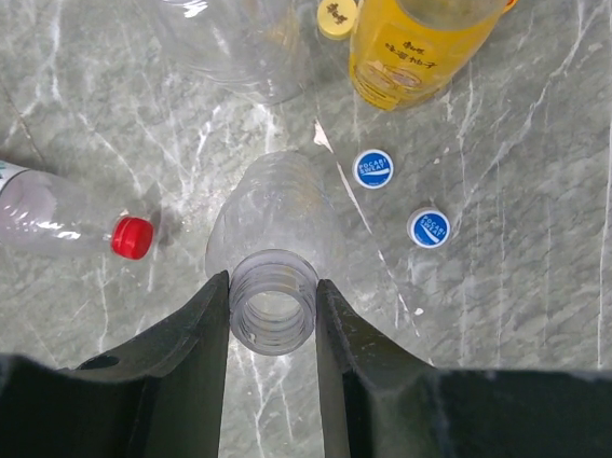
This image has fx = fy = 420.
Using column numbers that increase to the right, is the column of the yellow-orange juice bottle @ 423,22 the bigger number compared with the red cap @ 134,234?
=> Yes
Suppose a robot labels objects in order along a horizontal pass, and the red cap @ 134,234 gets a later label than the blue cap @ 374,166. Did it start at the left or right?
=> Right
A scan reads the image's pixels row by row starting from the top. Which does it reach first, the blue cap @ 374,166 or the yellow-orange juice bottle @ 423,22?
=> The yellow-orange juice bottle
When the gripper slides sideways to push the blue cap @ 374,166, which side of the gripper leads, right or left, from the camera's view?
=> Right
